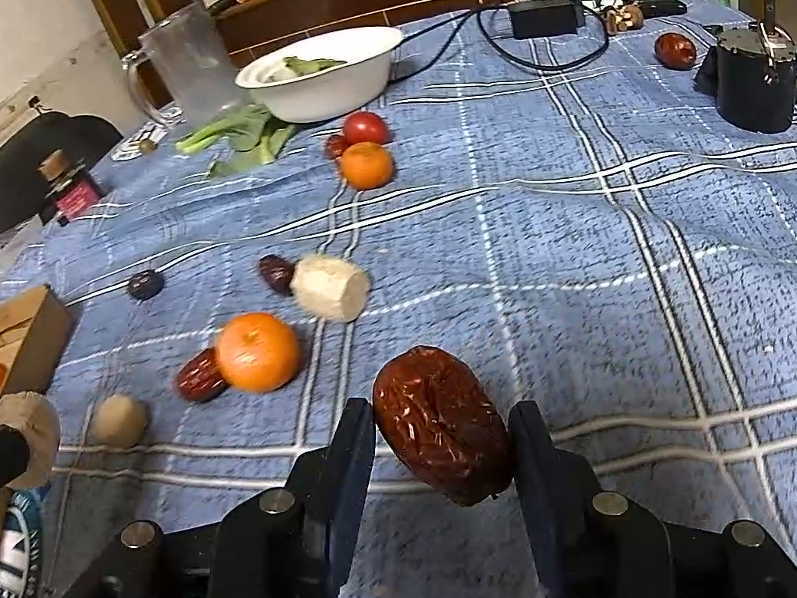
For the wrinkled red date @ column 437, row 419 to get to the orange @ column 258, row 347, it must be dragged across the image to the left.
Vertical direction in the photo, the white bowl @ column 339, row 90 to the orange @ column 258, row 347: down.
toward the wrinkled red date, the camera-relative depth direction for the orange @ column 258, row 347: closer
